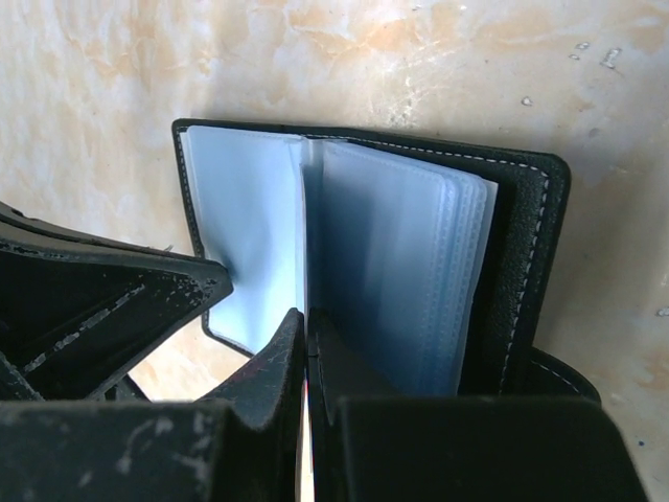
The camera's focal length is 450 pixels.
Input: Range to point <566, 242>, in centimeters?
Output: 11 cm
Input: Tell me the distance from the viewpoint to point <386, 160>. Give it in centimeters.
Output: 13 cm
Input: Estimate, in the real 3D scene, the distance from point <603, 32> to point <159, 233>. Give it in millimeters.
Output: 205 mm
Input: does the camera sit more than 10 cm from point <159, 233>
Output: yes
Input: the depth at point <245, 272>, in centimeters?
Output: 19 cm
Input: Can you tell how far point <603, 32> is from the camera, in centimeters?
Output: 10 cm
